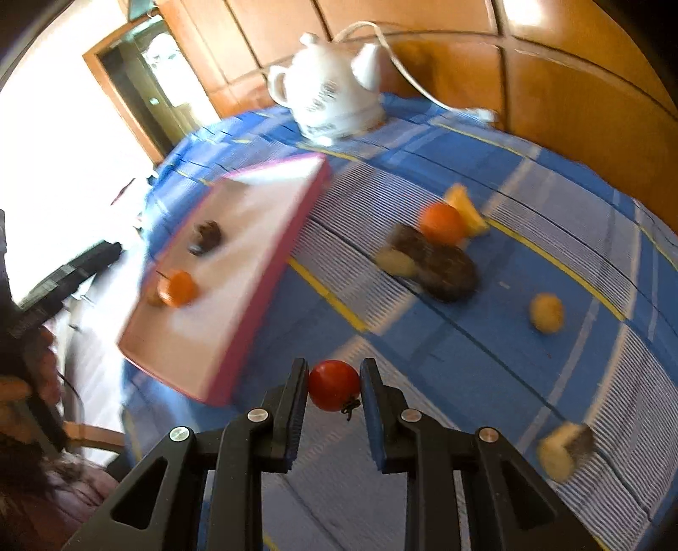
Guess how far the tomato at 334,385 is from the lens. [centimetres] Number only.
10.8

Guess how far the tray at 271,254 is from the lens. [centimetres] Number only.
21.2

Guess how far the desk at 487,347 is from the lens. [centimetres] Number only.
15.2

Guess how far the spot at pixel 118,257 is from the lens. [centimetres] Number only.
14.1

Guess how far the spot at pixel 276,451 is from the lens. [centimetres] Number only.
6.4

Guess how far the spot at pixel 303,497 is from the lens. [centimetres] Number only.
12.9

